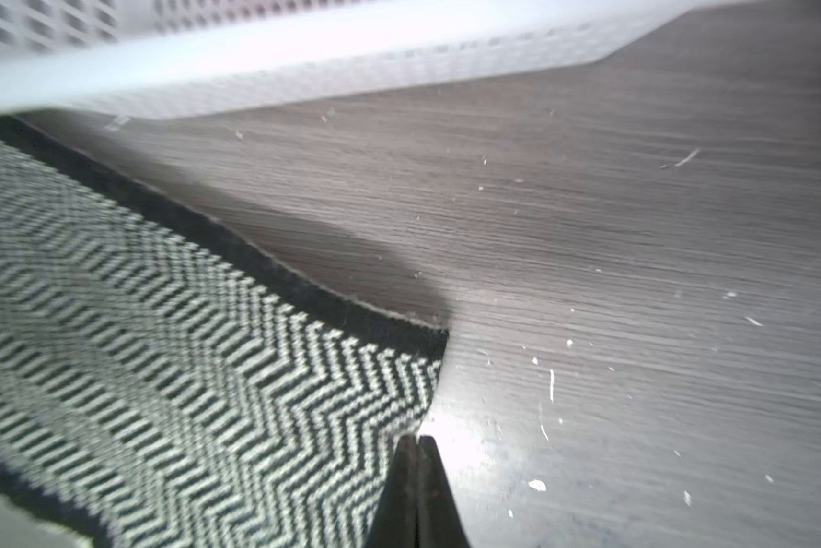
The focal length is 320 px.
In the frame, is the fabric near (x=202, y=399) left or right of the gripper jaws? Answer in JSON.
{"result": "left"}
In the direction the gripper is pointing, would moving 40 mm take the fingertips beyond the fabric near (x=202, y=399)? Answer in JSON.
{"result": false}
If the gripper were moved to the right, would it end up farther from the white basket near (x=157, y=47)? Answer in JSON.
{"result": true}
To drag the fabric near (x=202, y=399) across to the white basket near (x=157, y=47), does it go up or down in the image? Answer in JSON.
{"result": "up"}
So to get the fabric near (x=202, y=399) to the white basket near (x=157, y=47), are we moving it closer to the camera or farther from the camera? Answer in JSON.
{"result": "closer"}
